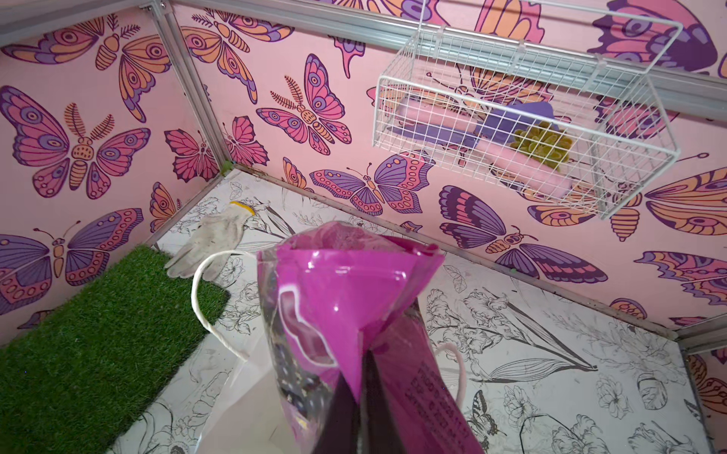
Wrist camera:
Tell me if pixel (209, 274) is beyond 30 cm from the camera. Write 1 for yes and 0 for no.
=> 1
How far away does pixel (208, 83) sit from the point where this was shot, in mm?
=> Maybe 614 mm.
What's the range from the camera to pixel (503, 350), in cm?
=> Looks like 49.4 cm.
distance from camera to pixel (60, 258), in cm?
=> Close to 49.8 cm.
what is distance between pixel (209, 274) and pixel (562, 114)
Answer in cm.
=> I get 68.8 cm.
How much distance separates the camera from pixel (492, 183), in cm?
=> That's 49.5 cm.
